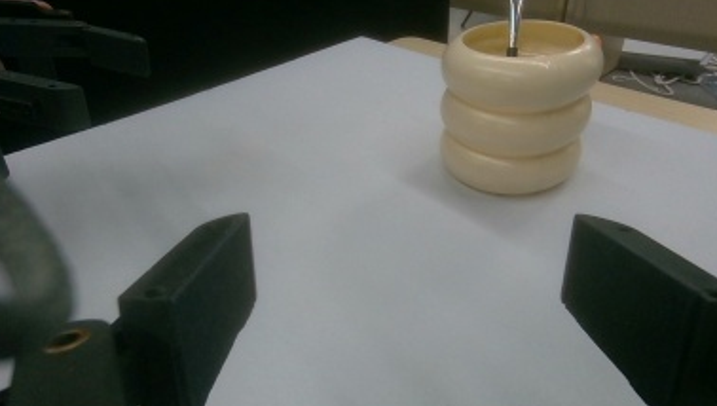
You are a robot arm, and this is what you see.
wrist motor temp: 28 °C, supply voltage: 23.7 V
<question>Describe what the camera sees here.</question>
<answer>A cream ringed pot with a thin metallic-looking stick in it stands on a white tabletop, with dark gripper fingers in the foreground.</answer>
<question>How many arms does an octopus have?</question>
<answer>An octopus has eight arms.</answer>
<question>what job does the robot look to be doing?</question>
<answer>Possibly putting something in or taking it from a pot</answer>
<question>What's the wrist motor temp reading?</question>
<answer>The wrist motor temperature is 28 °C.</answer>
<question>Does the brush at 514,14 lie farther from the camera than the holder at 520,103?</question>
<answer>yep</answer>
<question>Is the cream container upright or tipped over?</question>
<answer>Upright</answer>
